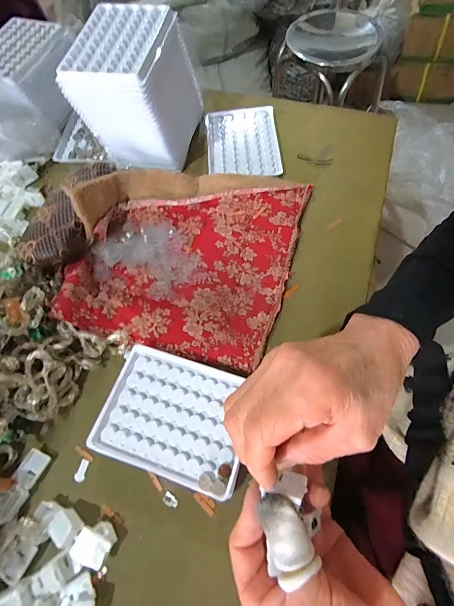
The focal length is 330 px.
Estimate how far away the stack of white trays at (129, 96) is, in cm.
39.9
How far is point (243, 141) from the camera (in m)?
0.44
